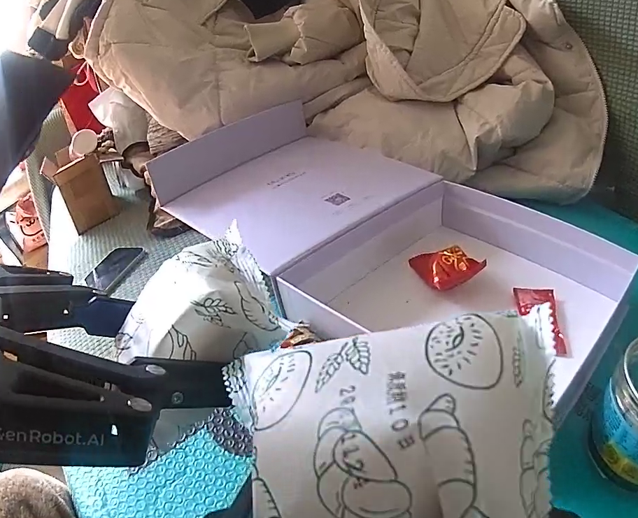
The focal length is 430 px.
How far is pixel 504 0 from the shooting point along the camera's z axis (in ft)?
1.515

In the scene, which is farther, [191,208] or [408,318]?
[191,208]

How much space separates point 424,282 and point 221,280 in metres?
0.258

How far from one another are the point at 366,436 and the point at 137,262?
520 mm

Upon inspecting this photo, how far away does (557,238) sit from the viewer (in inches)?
13.92

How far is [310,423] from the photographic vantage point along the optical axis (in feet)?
0.285

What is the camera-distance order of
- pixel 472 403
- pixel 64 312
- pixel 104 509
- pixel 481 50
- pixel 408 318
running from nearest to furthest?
pixel 472 403, pixel 64 312, pixel 104 509, pixel 408 318, pixel 481 50

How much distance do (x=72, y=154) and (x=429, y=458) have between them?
827 mm

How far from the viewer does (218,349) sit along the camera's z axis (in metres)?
0.155

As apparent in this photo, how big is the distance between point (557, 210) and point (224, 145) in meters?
0.408

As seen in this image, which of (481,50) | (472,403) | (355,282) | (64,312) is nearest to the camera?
(472,403)

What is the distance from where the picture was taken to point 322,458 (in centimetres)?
8.1

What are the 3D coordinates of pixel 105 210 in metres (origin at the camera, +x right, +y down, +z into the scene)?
(-0.373, -0.102, 0.690)

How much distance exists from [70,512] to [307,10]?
59.8 cm

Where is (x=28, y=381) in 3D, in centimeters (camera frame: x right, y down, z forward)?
(-8.0, 2.7, 9.4)

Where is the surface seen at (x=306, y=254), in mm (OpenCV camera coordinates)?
(-10, -4, 344)

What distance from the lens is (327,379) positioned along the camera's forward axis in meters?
0.095

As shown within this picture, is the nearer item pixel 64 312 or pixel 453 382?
pixel 453 382

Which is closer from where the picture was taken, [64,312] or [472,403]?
[472,403]

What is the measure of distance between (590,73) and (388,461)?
580mm

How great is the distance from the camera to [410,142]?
493 mm

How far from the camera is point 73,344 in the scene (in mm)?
420

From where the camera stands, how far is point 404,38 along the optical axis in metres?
0.502
